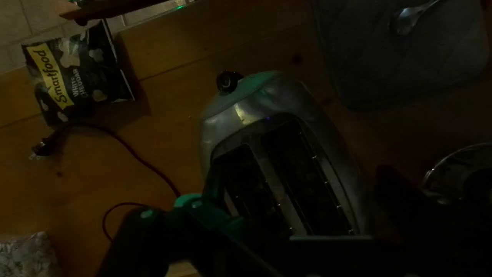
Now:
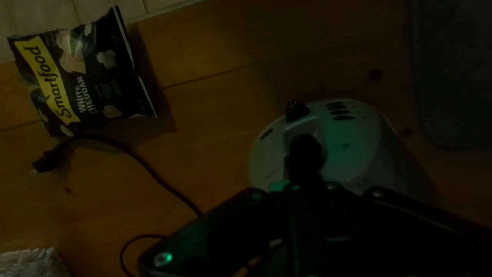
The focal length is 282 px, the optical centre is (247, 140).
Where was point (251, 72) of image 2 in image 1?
[206, 63]
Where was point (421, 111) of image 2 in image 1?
[334, 82]
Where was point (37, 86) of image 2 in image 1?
[41, 80]
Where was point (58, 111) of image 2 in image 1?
[57, 98]
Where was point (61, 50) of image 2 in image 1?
[62, 52]
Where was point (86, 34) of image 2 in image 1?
[81, 39]
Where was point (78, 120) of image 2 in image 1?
[72, 103]
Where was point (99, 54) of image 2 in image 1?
[90, 51]
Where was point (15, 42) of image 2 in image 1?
[27, 47]
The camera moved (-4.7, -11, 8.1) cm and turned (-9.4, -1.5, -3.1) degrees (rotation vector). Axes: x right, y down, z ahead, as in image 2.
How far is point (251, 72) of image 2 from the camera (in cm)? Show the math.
Match in image 1: (206, 63)
Lens distortion: small
Corrected for the turn = (206, 63) rotated by (9.4, 1.5, 3.1) degrees = (217, 9)
Parallax in y = 9 - 72 = -63 px
Pixels from centre = 9 - 140 = -131 px
Depth = (focal length * move down - pixels from centre * move ahead) / parallax = (282 * (-11) - (-131) * 8.1) / (-63) = (-3102 - (-1061.1)) / (-63) = -2040.9 / (-63) = 32.4 cm
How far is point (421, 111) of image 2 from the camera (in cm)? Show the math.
Match in image 1: (334, 82)
Lens distortion: small
Corrected for the turn = (334, 82) rotated by (9.4, 1.5, 3.1) degrees = (351, 36)
Parallax in y = 36 - 111 = -75 px
Pixels from centre = 36 - 140 = -104 px
Depth = (focal length * move down - pixels from centre * move ahead) / parallax = (282 * (-11) - (-104) * 8.1) / (-75) = (-3102 - (-842.4)) / (-75) = -2259.6 / (-75) = 30.1 cm
